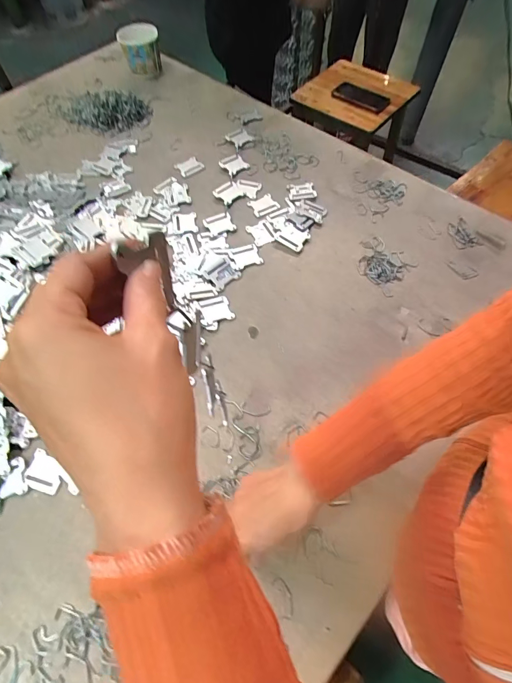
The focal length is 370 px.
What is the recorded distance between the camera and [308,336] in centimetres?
55.2

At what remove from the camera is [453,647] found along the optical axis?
298mm

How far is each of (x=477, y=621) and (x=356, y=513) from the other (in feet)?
0.637

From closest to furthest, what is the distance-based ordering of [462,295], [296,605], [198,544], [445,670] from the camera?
[198,544]
[445,670]
[296,605]
[462,295]

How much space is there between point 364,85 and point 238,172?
74.4cm

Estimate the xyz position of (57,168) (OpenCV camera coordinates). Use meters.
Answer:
(-0.415, -0.361, 0.763)

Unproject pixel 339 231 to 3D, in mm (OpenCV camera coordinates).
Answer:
(149, -196, 652)

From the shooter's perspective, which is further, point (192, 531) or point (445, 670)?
point (445, 670)

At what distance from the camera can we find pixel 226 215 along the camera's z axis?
0.665 m

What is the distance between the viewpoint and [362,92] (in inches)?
44.62

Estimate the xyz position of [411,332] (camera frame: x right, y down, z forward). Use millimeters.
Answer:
(233, -13, 551)

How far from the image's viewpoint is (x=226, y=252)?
62.2cm

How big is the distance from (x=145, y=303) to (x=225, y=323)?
39.9cm

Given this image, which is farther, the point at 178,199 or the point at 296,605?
the point at 178,199

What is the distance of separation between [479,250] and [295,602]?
599 mm

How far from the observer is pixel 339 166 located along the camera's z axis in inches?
29.19

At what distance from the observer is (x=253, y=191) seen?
0.705 m

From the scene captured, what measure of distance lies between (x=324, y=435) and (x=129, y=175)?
65.8 centimetres

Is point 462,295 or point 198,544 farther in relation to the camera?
point 462,295

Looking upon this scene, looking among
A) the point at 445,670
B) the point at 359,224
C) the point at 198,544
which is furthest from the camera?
the point at 359,224

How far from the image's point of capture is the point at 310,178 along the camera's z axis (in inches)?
28.53

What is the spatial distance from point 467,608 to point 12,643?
0.440m

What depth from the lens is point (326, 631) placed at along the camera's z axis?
0.371 metres
